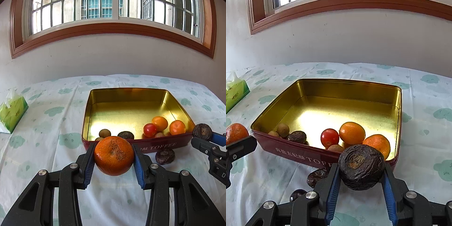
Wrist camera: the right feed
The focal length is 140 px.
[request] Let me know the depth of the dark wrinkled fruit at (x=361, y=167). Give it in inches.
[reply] 4.1 inches
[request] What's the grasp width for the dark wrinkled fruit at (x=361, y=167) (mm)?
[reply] 36 millimeters
